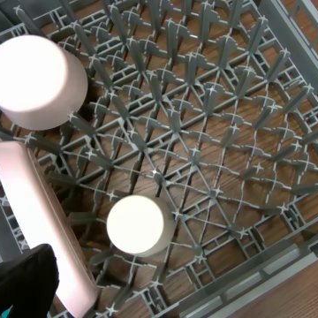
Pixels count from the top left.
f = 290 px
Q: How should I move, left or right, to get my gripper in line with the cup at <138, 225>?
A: It's left for the cup at <138, 225>.
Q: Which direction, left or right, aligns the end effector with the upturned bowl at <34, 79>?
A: My answer: left.
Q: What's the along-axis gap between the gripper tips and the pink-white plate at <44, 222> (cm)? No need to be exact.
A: Estimated 10 centimeters.
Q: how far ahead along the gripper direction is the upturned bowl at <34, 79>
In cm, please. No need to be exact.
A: It's 27 centimeters.
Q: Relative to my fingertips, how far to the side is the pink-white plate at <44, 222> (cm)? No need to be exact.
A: Estimate: 11 centimeters to the left.
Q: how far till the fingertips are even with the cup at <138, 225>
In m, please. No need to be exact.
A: Close to 0.16 meters.
